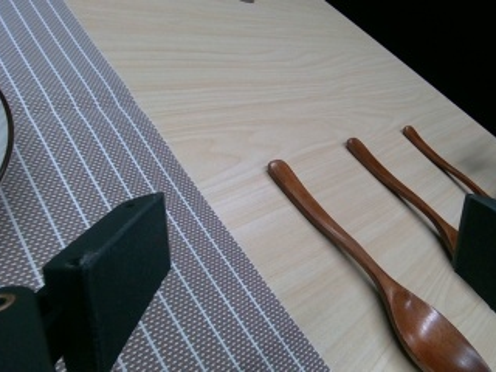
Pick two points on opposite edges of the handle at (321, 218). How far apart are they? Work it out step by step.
Real size: about 11.0 cm
Edges: (270, 162), (381, 284)
Apparent size = sqrt((381 - 270)^2 + (284 - 162)^2) = 165 px
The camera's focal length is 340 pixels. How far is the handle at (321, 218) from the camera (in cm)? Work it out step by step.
Depth = focal length * real size / apparent size = 340 * 11.0 / 165 = 22.7 cm
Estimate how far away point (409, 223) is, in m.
0.272
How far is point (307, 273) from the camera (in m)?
0.198
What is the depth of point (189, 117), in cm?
24.8
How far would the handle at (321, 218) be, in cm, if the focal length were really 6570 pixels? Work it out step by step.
Depth = focal length * real size / apparent size = 6570 * 11.0 / 165 = 438.0 cm
